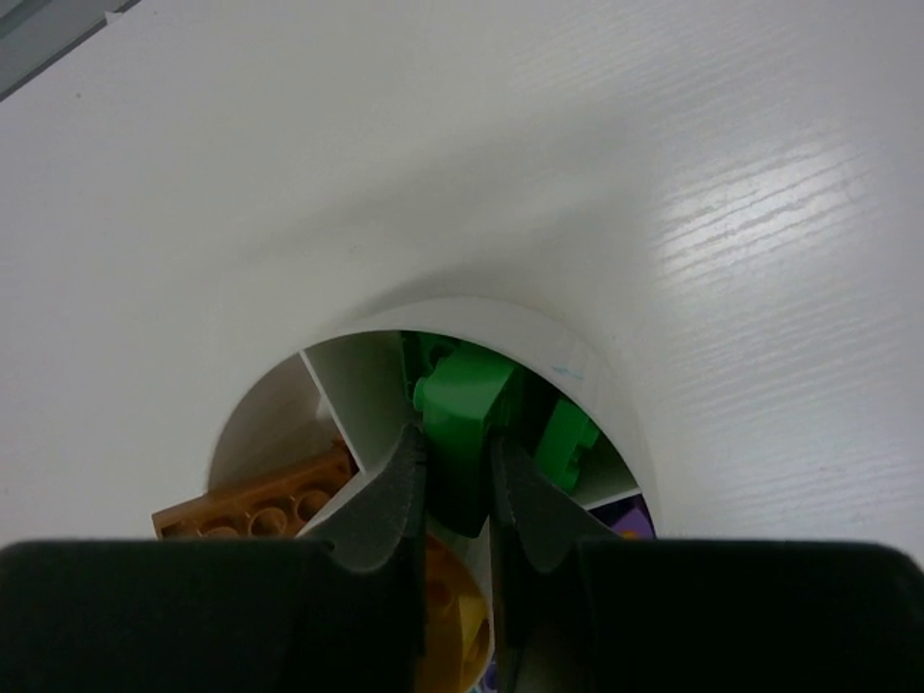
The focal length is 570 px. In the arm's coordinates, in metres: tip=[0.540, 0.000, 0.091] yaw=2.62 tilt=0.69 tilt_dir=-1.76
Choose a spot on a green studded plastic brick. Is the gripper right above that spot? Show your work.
Green studded plastic brick: pixel (465, 403)
Spot straight below the gripper: (461, 439)
Gap right in the picture ≈ 0.006 m
Gap up in the picture ≈ 0.014 m
Picture right, in the arm's axes = (cos(yaw), sin(yaw)) = (cos(2.62), sin(2.62)) = (-0.867, 0.498)
Picture up, in the arm's axes = (-sin(yaw), cos(yaw)) = (-0.498, -0.867)
Move = gap right · picture right + gap up · picture up = 0.006 · (-0.867, 0.498) + 0.014 · (-0.498, -0.867) = (-0.012, -0.009) m
Goal = tip + move = (0.540, 0.000) + (-0.012, -0.009) = (0.528, -0.009) m
Length of the move = √((-0.012)² + (-0.009)²) = 0.015 m
Lined up (within 0.02 m)? 0.015 < 0.02, so yes
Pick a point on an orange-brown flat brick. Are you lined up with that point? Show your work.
Orange-brown flat brick: pixel (262, 498)
Spot straight below the gripper: (461, 439)
Gap right in the picture ≈ -0.070 m
Gap up in the picture ≈ -0.031 m
Picture right, in the arm's axes = (cos(yaw), sin(yaw)) = (cos(2.62), sin(2.62)) = (-0.867, 0.498)
Picture up, in the arm's axes = (-sin(yaw), cos(yaw)) = (-0.498, -0.867)
Move = gap right · picture right + gap up · picture up = -0.070 · (-0.867, 0.498) + (-0.031) · (-0.498, -0.867) = (0.076, -0.008) m
Goal = tip + move = (0.540, 0.000) + (0.076, -0.008) = (0.616, -0.008) m
Length of the move = √(0.076² + (-0.008)²) = 0.076 m
Lined up (within 0.02 m)? 0.076 ≥ 0.02, so no
